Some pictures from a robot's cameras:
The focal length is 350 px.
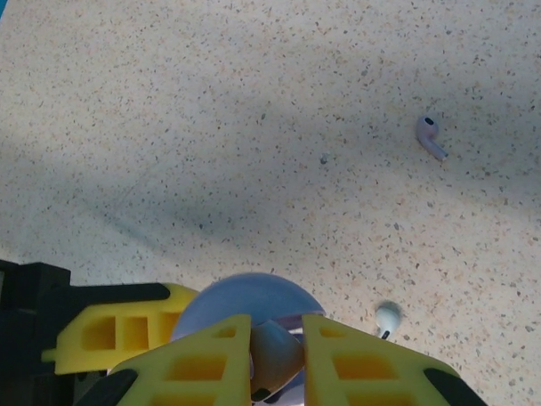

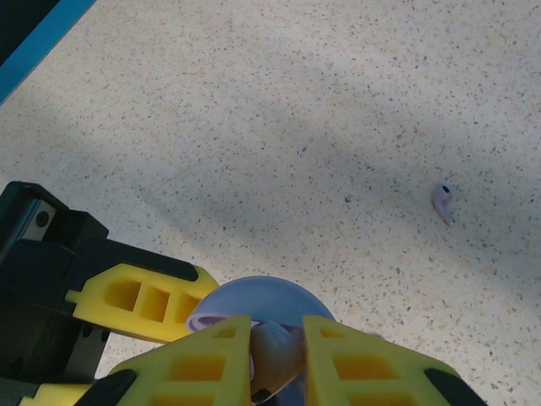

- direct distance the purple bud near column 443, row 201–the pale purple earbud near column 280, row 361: 24 centimetres
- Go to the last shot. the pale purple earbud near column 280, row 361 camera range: 9 centimetres
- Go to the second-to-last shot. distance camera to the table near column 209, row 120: 31 centimetres
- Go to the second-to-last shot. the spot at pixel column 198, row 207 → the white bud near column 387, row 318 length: 17 centimetres
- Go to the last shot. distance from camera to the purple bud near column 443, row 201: 28 centimetres
